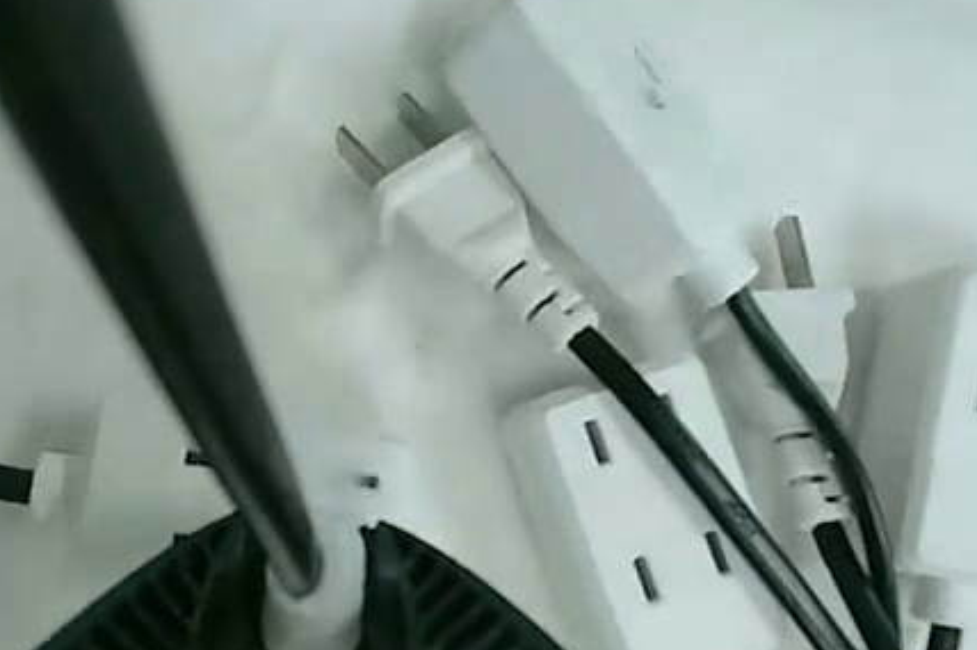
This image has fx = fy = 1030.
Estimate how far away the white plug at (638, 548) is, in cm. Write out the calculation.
Real size ≈ 2.7 cm
Edges: (562, 607), (700, 502)
Apparent size = √((700 − 562)² + (607 − 502)²) = 173 px
Distance from the camera = focal length × real size ÷ apparent size = 1030 × 2.7 ÷ 173 = 16.1 cm
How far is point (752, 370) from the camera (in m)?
0.165
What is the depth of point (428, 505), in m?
0.168
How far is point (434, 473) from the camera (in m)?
0.169
